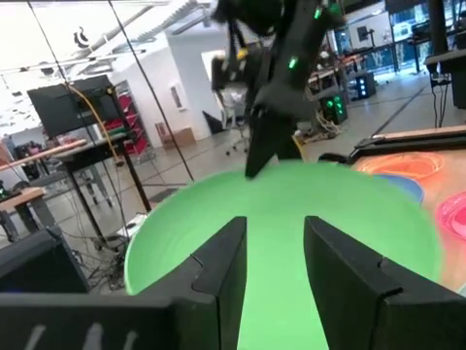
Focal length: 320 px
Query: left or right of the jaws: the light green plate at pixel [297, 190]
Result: Right
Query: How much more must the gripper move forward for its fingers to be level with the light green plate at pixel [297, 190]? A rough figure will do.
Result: Roughly 24 centimetres
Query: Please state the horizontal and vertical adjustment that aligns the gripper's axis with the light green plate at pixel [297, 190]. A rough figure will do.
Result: Right 4 centimetres, then down 8 centimetres
